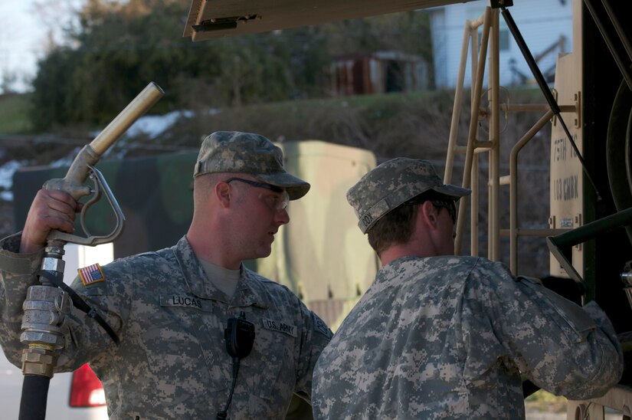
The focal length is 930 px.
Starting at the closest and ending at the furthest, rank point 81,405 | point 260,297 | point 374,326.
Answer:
point 374,326 → point 260,297 → point 81,405

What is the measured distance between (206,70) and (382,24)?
6422 millimetres

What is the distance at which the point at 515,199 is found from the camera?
11.5 feet

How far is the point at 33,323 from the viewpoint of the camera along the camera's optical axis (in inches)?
97.8

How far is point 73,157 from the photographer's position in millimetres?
24062

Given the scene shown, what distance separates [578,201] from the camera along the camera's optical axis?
352 cm

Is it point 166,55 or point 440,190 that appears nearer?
point 440,190

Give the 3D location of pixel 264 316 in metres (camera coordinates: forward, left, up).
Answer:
(3.17, 0.18, -0.36)

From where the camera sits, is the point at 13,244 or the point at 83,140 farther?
the point at 83,140

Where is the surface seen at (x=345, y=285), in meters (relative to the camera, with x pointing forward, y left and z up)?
(8.99, -0.29, -0.73)

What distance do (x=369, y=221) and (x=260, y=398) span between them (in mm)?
787

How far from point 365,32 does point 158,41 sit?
6.92 m

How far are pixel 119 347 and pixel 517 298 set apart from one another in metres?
1.31

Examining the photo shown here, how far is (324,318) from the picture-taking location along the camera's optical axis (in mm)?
8625

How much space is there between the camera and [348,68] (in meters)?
29.8

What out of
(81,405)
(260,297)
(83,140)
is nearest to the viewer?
(260,297)

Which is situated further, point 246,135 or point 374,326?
point 246,135

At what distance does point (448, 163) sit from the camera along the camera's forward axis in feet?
12.1

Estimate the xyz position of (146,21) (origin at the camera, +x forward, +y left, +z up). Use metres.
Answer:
(27.94, 5.09, 5.68)

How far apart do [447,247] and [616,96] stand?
3.61ft

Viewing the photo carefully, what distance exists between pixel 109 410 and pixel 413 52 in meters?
27.1

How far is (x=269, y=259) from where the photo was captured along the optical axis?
8266 mm

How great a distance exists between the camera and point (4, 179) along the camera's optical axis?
25.4m
